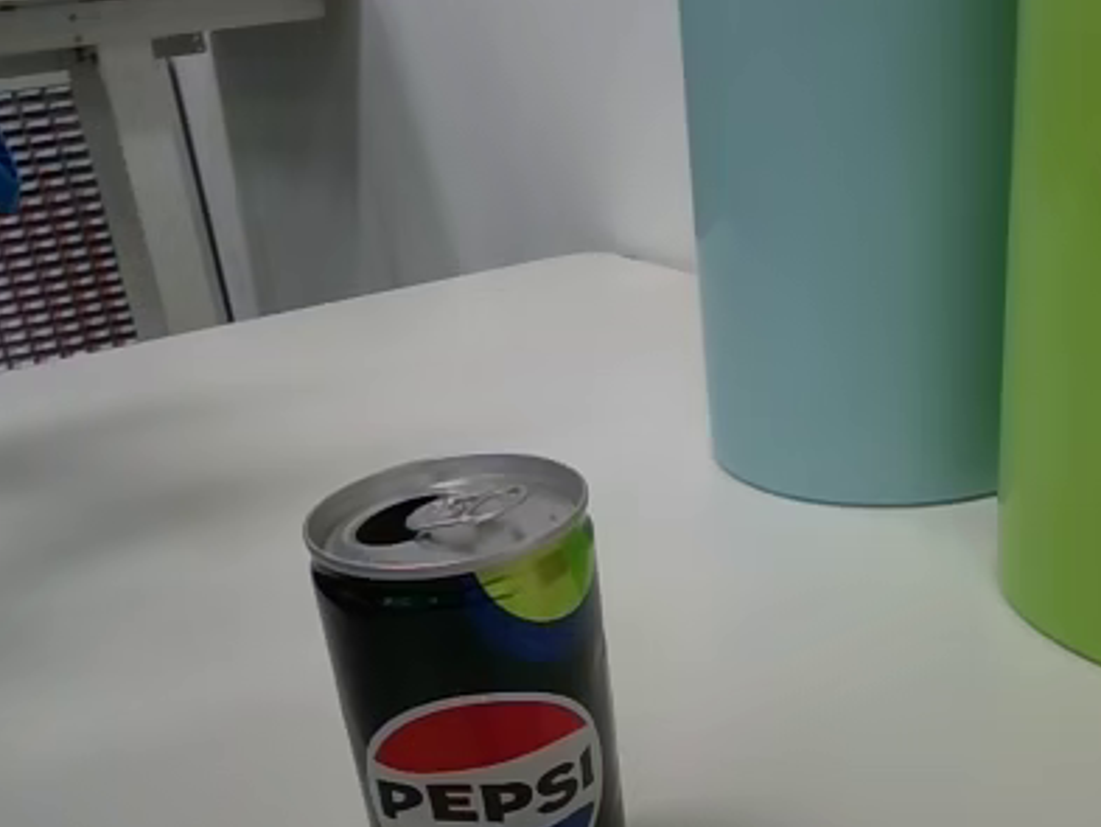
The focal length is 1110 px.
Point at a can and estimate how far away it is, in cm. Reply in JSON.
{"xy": [466, 643], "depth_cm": 18.3}
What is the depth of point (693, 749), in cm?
29.6
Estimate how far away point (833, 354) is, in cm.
39.9
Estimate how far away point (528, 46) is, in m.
1.03
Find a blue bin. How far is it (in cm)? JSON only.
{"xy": [850, 63], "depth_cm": 35.3}
